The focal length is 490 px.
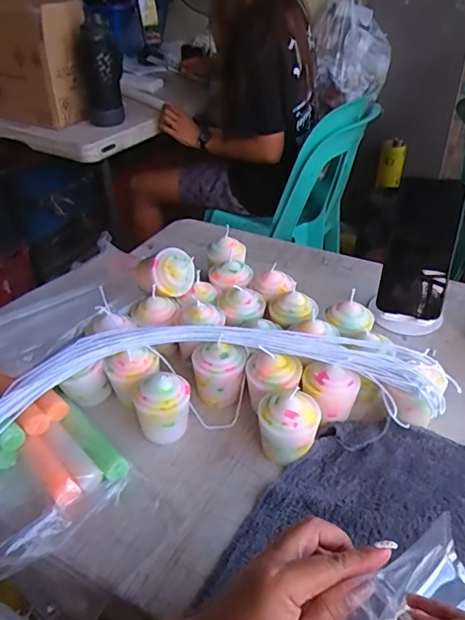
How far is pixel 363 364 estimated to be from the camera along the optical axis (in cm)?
48.7

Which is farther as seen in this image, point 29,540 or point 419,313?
point 419,313

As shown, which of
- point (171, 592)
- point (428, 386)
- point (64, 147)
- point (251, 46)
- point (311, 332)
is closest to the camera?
point (171, 592)

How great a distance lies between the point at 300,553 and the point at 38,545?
0.733 ft

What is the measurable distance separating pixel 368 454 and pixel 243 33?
111.4 centimetres

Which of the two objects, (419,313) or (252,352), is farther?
(419,313)

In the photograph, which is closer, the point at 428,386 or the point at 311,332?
the point at 428,386

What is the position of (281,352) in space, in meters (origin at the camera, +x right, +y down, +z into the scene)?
(0.051, 0.045, 0.513)

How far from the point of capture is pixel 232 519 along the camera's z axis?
433 mm

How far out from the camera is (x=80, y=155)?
4.436 ft

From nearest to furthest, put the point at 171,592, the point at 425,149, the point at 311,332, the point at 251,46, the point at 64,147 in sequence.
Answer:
the point at 171,592 < the point at 311,332 < the point at 251,46 < the point at 64,147 < the point at 425,149

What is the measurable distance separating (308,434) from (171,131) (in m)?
1.189

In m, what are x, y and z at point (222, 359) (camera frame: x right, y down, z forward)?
(-0.010, 0.052, 0.515)

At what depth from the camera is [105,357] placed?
0.517 meters

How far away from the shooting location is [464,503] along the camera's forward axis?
17.31 inches

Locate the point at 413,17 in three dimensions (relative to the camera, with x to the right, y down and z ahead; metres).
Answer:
(0.661, -1.066, 1.784)

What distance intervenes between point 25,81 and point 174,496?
1231 mm

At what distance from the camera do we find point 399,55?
1.855 metres

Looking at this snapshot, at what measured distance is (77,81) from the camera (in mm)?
1303

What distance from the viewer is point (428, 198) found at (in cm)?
56.5

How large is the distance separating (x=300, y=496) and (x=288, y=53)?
1.123 metres

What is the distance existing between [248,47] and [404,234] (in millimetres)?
859

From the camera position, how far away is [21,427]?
47.4 centimetres
